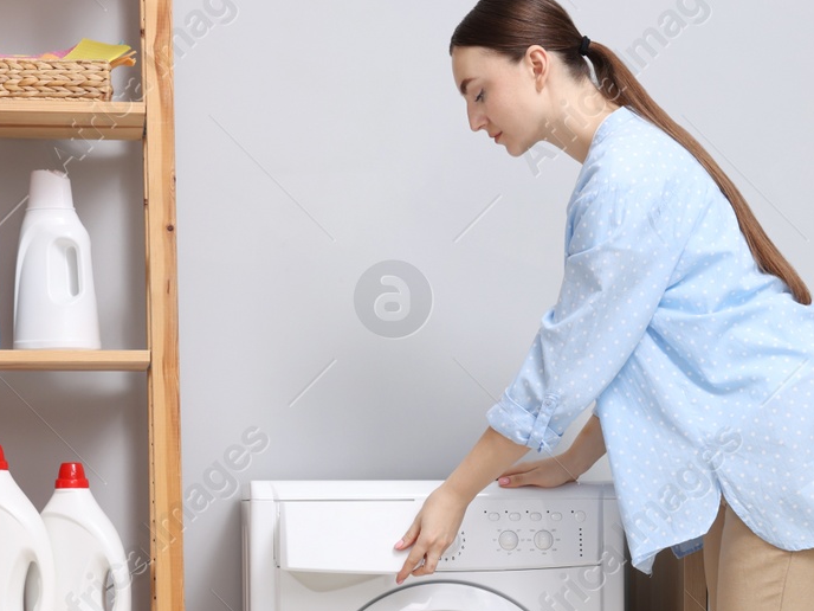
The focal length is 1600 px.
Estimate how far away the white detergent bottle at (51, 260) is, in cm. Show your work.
Opposite edges: (57, 171), (57, 347)
Actual size ≈ 25.6 cm
Size in pixels = 347 − 171 = 176 px
Depth = focal length × actual size ÷ size in pixels = 1600 × 25.6 ÷ 176 = 232.7 cm
